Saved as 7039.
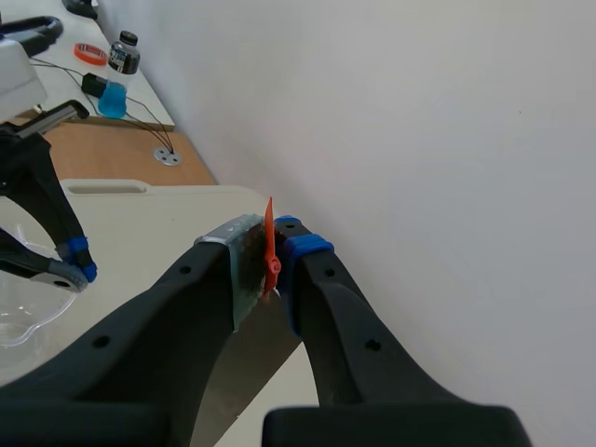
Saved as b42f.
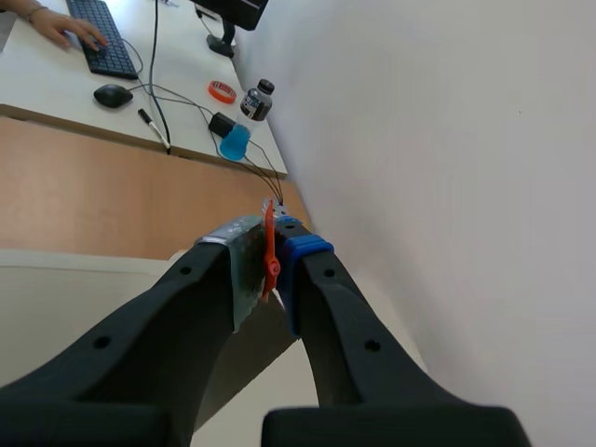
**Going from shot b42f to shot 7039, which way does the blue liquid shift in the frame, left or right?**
Left.

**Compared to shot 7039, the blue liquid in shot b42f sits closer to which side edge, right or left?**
Right.

